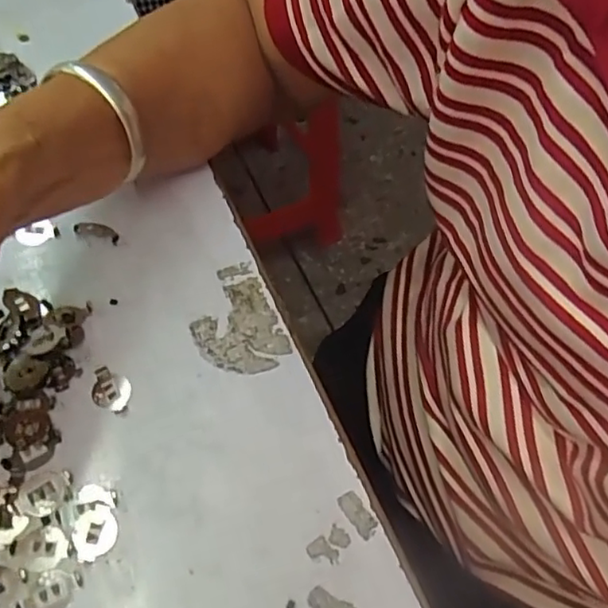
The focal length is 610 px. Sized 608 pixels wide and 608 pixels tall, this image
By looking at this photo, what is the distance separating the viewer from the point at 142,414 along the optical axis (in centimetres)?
26.0

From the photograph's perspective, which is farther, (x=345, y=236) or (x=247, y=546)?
(x=345, y=236)

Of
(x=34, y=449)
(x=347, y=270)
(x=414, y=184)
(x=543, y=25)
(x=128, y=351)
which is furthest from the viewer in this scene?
(x=414, y=184)

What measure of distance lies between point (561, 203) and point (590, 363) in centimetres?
6.6

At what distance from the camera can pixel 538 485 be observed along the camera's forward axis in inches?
11.60

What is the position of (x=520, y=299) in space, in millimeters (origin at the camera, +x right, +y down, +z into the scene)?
(96, -2, 268)

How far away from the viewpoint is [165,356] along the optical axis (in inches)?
10.91

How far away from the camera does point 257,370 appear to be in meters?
0.28

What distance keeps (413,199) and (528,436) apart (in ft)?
3.64

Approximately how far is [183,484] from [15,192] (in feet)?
0.42

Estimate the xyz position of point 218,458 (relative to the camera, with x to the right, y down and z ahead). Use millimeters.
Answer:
(-36, 65, 254)

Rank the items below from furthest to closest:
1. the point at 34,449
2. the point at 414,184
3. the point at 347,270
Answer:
the point at 414,184 → the point at 347,270 → the point at 34,449

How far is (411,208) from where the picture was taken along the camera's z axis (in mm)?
1366

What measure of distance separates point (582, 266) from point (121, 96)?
20.8 centimetres

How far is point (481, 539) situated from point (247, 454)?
171 millimetres

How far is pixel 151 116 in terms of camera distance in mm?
290

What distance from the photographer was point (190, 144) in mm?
319

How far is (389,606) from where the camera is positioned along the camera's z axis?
0.750ft

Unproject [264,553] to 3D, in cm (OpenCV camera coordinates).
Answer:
(-1.5, 9.6, 23.5)

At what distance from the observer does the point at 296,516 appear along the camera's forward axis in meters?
0.24

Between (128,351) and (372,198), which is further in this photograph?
(372,198)

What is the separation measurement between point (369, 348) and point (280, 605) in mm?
259

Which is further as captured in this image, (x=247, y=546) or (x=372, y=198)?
(x=372, y=198)
